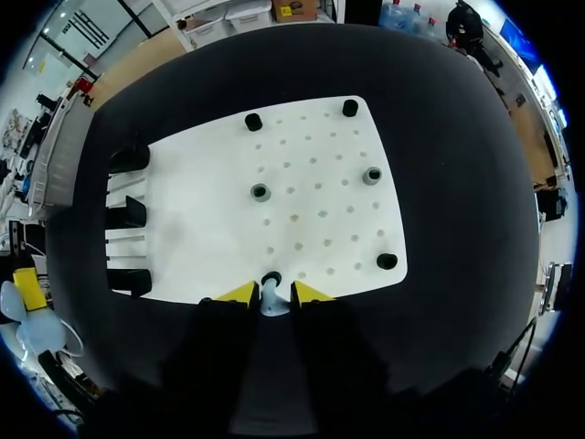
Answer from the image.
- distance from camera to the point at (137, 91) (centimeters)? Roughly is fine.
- 20 cm
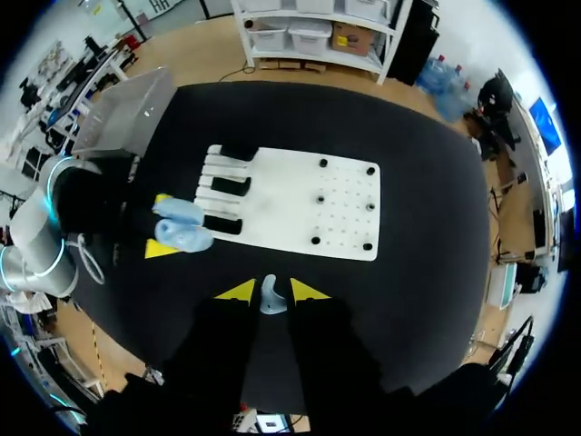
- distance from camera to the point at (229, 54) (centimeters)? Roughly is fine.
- 144 cm
